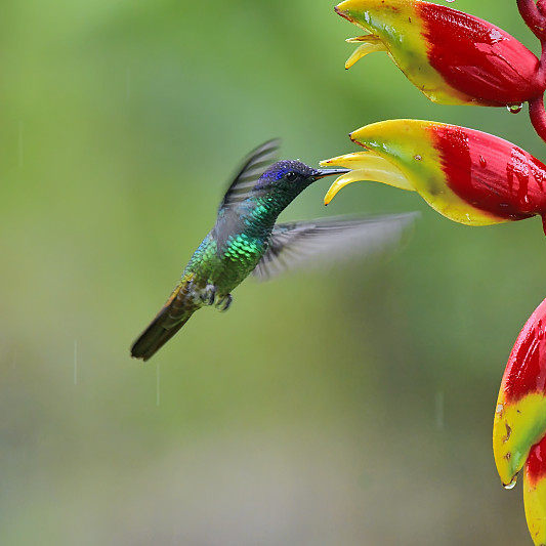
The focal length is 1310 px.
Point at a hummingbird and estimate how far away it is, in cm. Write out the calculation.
Pixel: (262, 240)
Edge pixels: (131, 346), (348, 170)
Span in pixels = √((348 - 131)² + (346 - 170)²) = 279 px
True span ≈ 10.0 cm
Distance = focal length · true span / span in pixels = 1310 · 10.0 / 279 = 47.0 cm
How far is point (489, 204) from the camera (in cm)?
34.5
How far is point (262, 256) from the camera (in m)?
0.483
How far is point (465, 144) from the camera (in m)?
0.342
